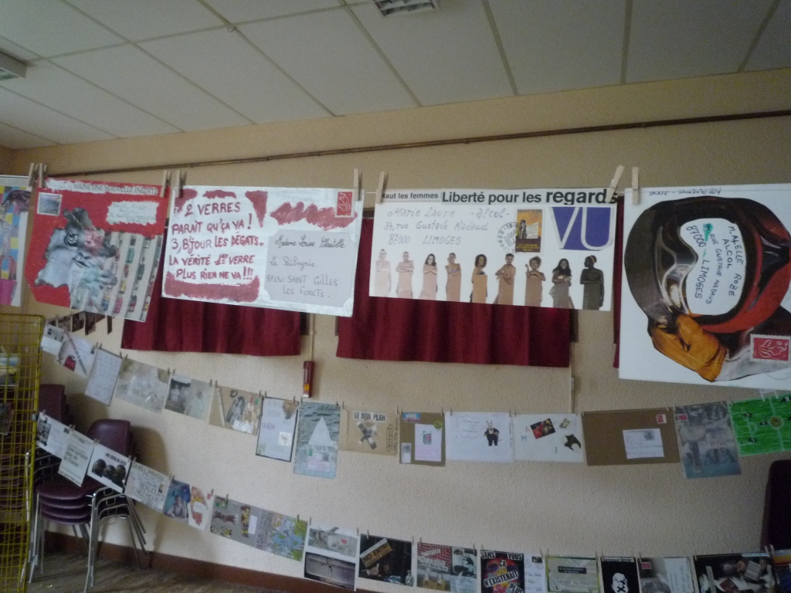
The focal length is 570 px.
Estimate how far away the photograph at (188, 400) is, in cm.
225.1
